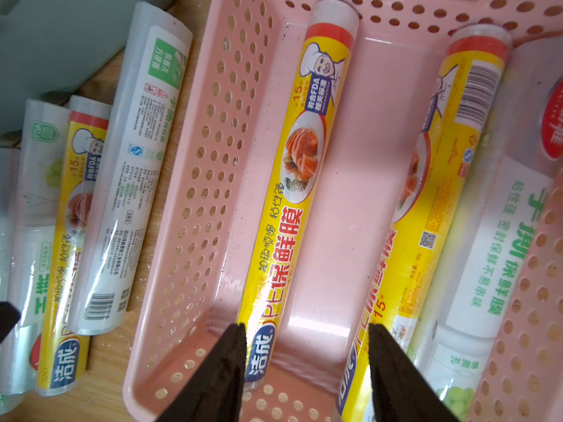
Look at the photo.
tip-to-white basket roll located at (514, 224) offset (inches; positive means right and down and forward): (5, 0, 3)
